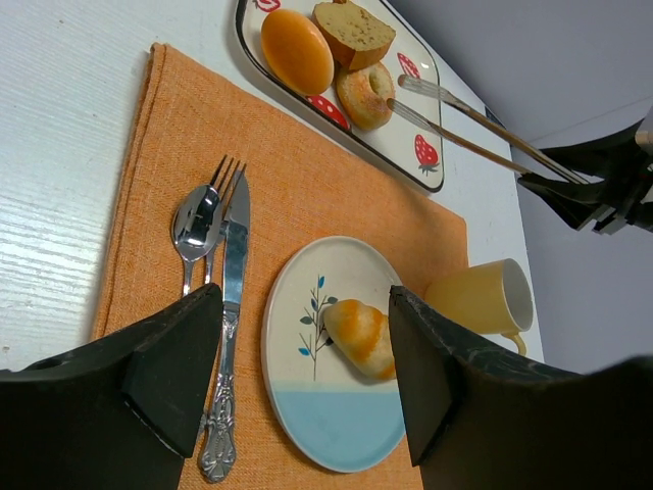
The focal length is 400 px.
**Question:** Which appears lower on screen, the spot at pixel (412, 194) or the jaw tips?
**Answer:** In the picture, the jaw tips appear lower than the spot at pixel (412, 194).

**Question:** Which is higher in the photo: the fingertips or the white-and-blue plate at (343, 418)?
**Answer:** In the photo, the fingertips appear higher than the white-and-blue plate at (343, 418).

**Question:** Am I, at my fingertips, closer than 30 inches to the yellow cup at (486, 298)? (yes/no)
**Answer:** Yes.

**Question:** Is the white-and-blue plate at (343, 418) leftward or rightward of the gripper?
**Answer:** I'd say right.

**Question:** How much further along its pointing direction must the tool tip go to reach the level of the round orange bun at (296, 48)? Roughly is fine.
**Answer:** About 12 inches along the axis.

